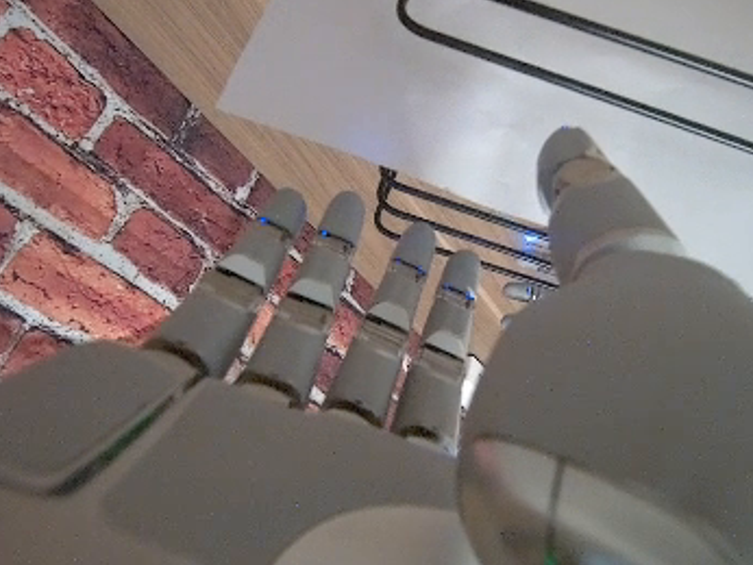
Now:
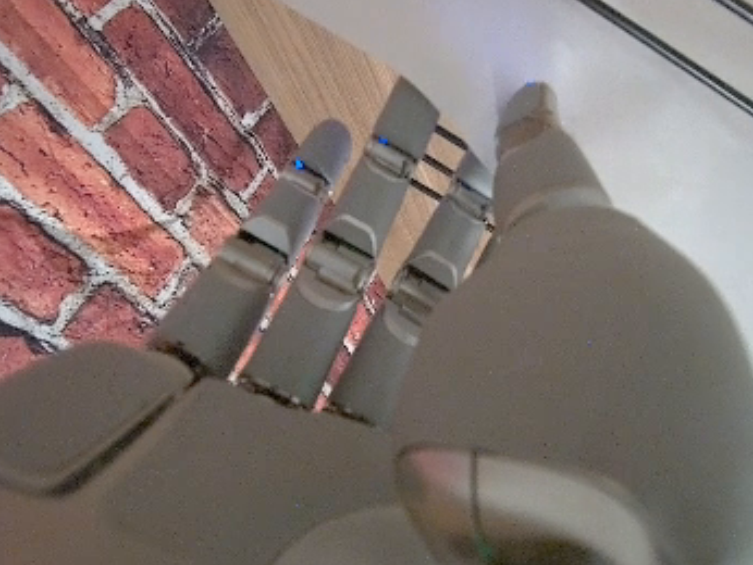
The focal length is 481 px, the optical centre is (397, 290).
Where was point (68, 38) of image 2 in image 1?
[65, 165]
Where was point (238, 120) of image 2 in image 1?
[231, 196]
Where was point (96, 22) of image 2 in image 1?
[87, 144]
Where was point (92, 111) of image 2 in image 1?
[97, 225]
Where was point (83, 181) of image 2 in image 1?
[101, 291]
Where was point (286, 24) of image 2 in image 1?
hidden
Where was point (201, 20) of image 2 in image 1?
[180, 115]
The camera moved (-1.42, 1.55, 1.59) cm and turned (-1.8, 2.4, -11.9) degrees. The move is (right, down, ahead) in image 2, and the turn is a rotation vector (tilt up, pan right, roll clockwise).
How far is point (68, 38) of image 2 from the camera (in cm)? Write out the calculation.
Match in image 1: (65, 165)
Lens distortion: small, but non-square pixels can throw off triangulation
Depth by eye ~ 39.9 cm
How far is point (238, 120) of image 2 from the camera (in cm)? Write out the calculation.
Match in image 1: (231, 196)
Lens distortion: small, but non-square pixels can throw off triangulation
Depth by eye ~ 53.1 cm
